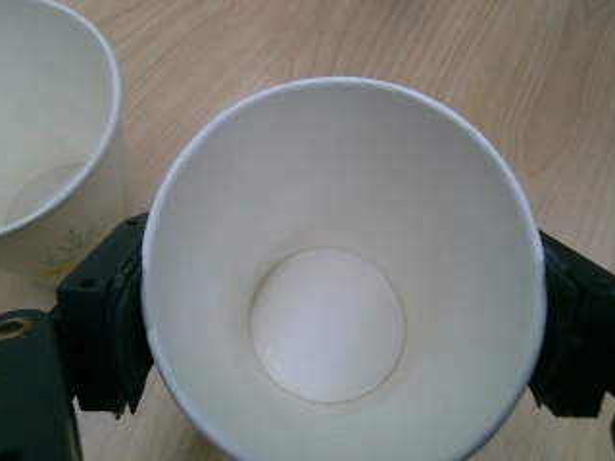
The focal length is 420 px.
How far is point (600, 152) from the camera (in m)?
0.212
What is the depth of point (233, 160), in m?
0.088
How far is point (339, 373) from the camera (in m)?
0.114
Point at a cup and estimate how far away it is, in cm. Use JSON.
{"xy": [346, 298], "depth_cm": 12.6}
